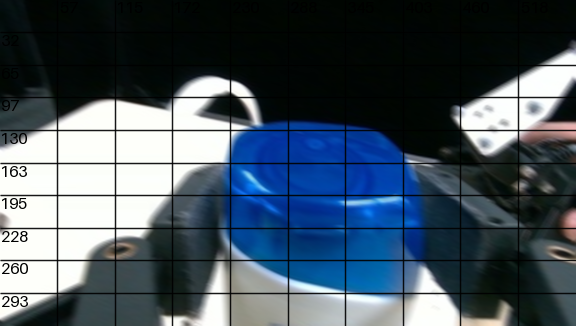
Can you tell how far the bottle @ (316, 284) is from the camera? 71 mm
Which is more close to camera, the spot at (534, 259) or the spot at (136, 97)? The spot at (534, 259)
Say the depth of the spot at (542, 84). 198 mm
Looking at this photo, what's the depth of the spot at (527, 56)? 797 mm
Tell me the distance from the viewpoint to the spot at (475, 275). 70 mm
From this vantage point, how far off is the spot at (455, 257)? 76 mm
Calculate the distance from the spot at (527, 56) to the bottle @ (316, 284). 978 mm
